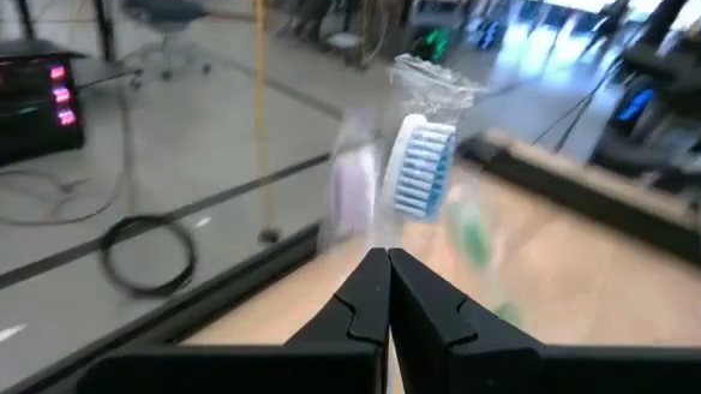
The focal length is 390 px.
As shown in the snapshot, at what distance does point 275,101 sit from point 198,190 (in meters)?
1.35

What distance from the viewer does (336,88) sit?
346.5cm

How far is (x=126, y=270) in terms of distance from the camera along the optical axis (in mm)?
1342

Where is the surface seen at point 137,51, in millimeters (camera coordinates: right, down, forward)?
(-1738, -1190, 3126)

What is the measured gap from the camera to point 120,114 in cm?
237.7

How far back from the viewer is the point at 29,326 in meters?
1.12

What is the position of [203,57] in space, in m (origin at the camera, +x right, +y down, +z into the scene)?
(-1.380, -1.313, 3.613)

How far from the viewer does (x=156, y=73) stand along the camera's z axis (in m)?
3.06

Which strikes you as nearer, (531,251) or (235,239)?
(531,251)

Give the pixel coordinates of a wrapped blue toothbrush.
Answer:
(418,167)

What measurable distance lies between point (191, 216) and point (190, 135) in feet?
2.71

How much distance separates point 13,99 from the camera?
1.72 m

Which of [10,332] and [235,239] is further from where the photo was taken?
[235,239]

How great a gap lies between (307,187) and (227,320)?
5.794 ft

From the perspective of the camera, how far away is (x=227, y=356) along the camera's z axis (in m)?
0.04

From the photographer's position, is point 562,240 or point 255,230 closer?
point 562,240

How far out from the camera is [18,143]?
1795 millimetres

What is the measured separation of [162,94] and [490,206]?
283.4cm
